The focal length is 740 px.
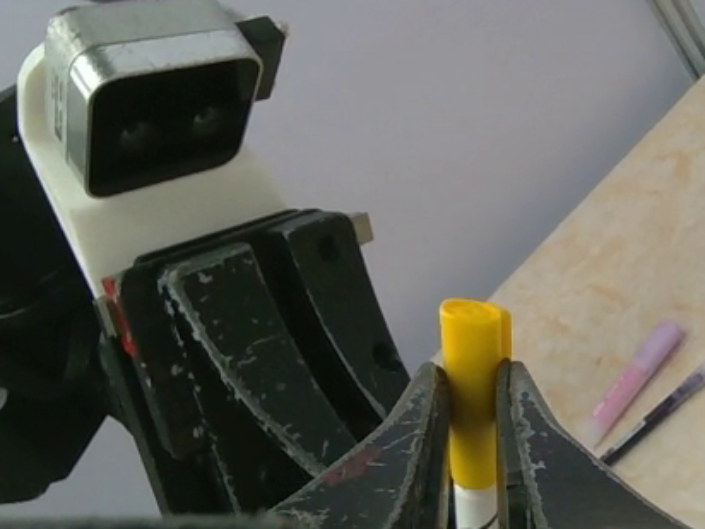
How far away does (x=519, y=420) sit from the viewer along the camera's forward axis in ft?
0.34

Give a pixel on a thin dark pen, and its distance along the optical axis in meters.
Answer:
(671, 404), 0.504 meters

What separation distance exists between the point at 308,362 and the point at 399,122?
61.6cm

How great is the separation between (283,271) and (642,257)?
542 millimetres

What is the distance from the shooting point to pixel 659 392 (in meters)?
0.53

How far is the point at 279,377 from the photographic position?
7.23 inches

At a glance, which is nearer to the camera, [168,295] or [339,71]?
[168,295]

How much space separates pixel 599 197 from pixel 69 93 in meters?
0.69

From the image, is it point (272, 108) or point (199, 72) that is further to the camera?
point (272, 108)

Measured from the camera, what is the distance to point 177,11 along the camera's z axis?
7.29 inches

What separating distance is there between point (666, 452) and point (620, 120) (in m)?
0.49

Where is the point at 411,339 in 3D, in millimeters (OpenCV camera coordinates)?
(69, 85, 836)

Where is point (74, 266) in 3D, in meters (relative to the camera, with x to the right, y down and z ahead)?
(-0.086, 0.001, 0.256)

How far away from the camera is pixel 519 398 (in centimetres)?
11.6

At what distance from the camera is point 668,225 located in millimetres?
665

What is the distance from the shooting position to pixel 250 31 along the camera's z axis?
0.19 metres

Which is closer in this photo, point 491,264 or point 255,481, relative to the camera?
point 255,481

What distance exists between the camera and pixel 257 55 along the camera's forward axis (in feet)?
0.61
